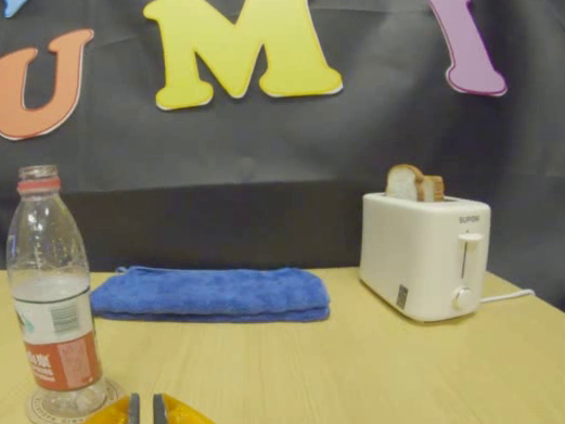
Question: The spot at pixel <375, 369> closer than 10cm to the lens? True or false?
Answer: False

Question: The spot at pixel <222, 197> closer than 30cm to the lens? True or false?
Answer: False

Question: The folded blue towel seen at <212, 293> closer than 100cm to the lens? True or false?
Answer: True

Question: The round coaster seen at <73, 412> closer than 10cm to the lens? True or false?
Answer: False

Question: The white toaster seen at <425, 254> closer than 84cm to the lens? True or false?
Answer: True

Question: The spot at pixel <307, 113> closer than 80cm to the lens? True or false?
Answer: True

